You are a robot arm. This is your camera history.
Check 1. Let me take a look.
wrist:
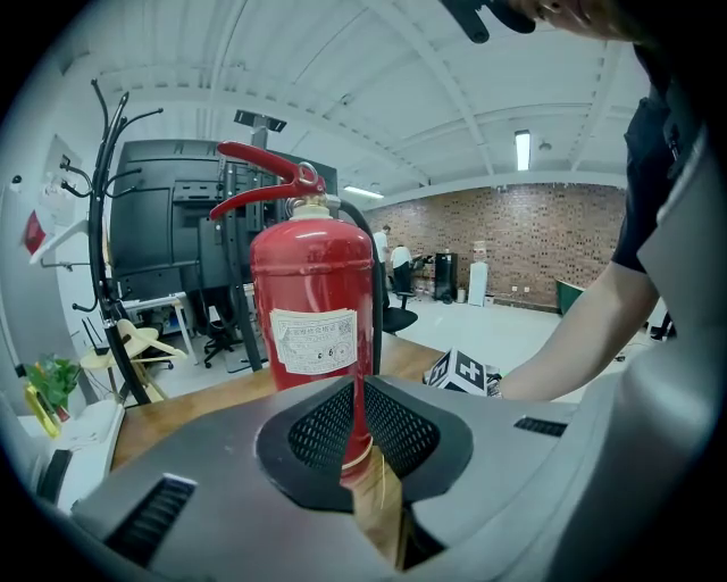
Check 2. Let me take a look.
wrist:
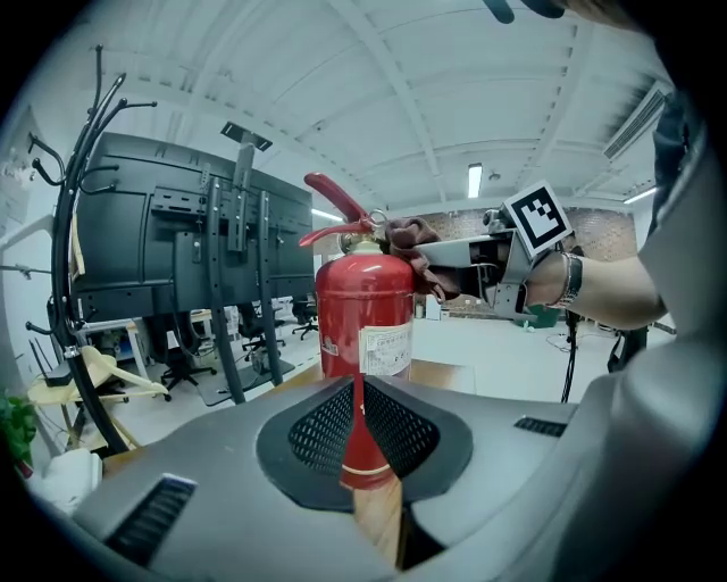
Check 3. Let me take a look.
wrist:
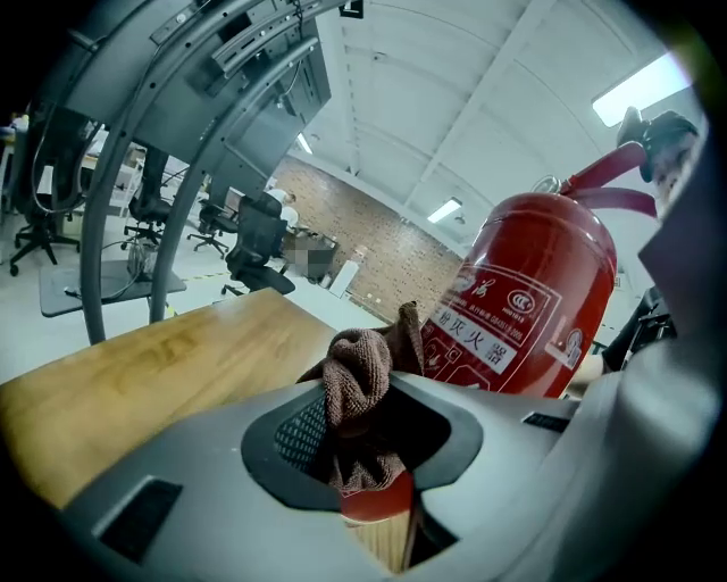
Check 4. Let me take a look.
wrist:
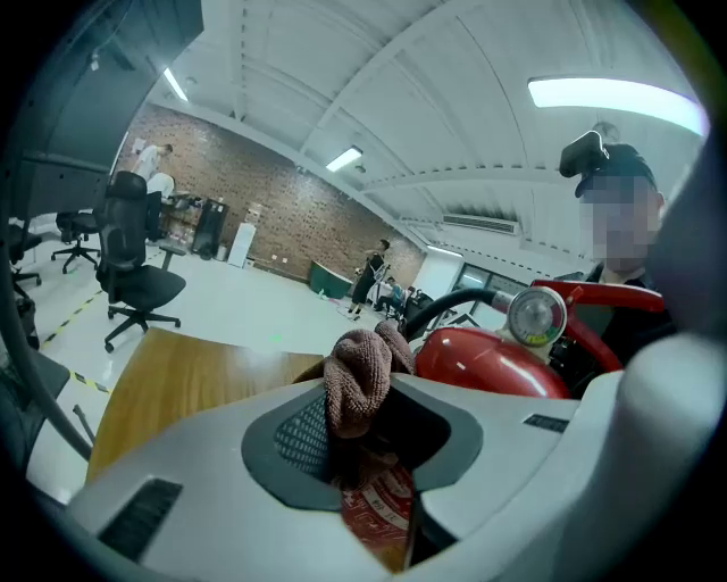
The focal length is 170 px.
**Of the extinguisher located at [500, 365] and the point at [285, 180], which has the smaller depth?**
the extinguisher located at [500, 365]

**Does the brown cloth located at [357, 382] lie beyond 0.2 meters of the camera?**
no

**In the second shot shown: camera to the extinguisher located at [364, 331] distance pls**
0.17 meters

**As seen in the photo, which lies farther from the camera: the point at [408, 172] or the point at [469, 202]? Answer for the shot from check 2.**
the point at [469, 202]

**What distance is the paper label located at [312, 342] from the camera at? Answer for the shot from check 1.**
0.13 meters

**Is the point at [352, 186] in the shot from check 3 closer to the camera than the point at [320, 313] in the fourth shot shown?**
no

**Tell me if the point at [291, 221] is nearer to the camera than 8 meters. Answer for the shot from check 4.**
yes

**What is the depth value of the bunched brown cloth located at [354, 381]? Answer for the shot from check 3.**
0.09 meters

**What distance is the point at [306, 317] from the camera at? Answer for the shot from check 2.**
3.00 meters

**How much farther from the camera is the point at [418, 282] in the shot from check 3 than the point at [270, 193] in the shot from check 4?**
1.04 meters

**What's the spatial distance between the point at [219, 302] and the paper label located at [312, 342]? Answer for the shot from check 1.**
1.94 meters

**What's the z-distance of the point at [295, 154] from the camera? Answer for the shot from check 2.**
1.91 meters

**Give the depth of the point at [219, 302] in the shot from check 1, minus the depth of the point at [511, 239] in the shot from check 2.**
1.33 meters

